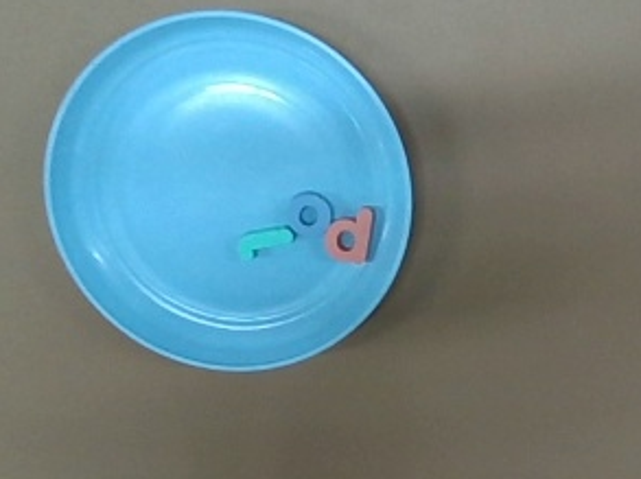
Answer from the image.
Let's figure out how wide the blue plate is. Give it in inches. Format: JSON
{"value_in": 7.8}

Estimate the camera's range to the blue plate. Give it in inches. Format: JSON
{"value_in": 18.6}

